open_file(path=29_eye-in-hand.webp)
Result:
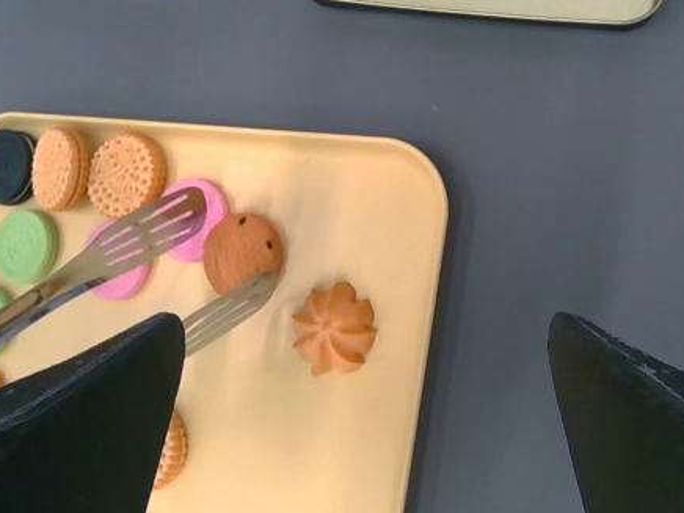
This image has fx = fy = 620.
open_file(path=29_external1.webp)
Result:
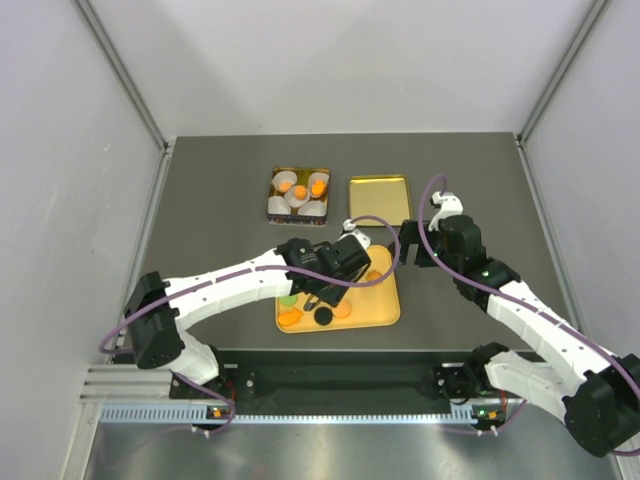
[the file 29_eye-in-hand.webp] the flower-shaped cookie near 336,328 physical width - 3.9 cm
